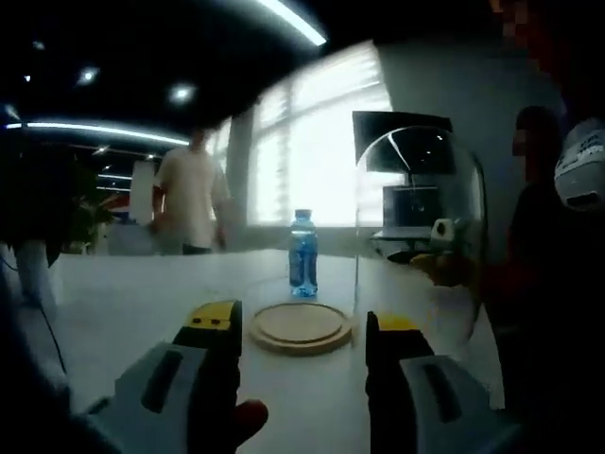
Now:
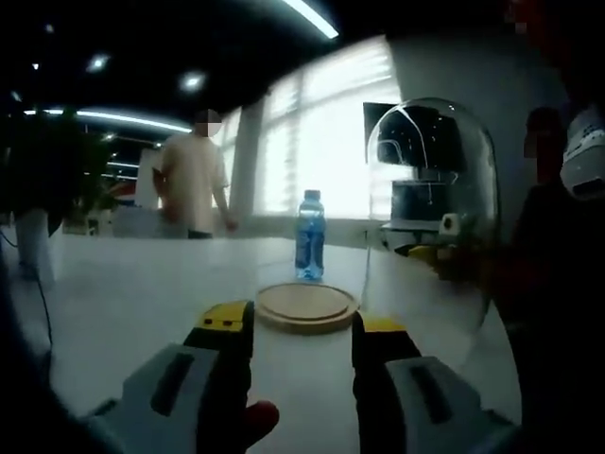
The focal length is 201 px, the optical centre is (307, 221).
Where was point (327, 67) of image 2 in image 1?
[316, 75]
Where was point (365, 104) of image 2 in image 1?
[354, 112]
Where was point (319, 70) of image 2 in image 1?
[307, 77]
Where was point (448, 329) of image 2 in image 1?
[439, 344]
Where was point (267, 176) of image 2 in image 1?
[258, 186]
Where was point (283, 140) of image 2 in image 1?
[274, 150]
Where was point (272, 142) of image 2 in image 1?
[263, 152]
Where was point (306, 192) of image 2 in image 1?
[298, 211]
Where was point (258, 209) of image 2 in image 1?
[251, 220]
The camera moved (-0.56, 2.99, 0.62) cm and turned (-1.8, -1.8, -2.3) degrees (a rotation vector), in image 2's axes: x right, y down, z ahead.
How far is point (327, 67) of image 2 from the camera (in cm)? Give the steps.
Match in image 1: (316, 75)
Lens distortion: too large to triangulate
Estimated depth ≈ 181.2 cm
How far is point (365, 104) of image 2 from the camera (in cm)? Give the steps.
Match in image 1: (354, 112)
Lens distortion: too large to triangulate
Estimated depth ≈ 98.2 cm
